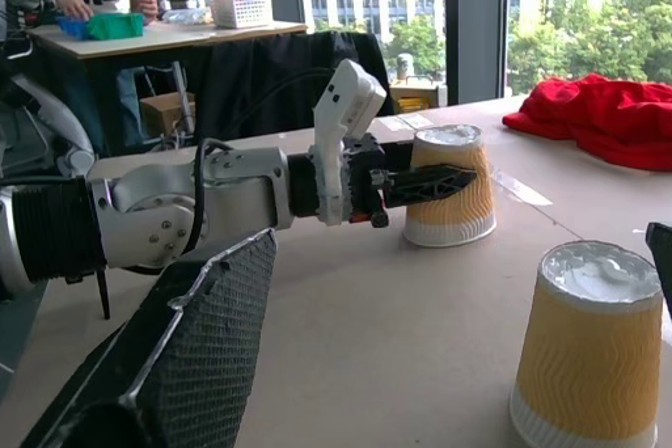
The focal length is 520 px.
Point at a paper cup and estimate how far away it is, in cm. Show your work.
Pixel: (583, 402)
Edge pixels: (524, 345), (658, 371)
Apparent size = sqrt((658 - 524)^2 + (371 - 345)^2) = 136 px
Physical size ≈ 5.8 cm
Depth = focal length * physical size / apparent size = 520 * 5.8 / 136 = 22.2 cm
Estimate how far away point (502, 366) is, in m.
0.30
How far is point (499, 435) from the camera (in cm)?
25.7
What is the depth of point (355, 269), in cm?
39.0
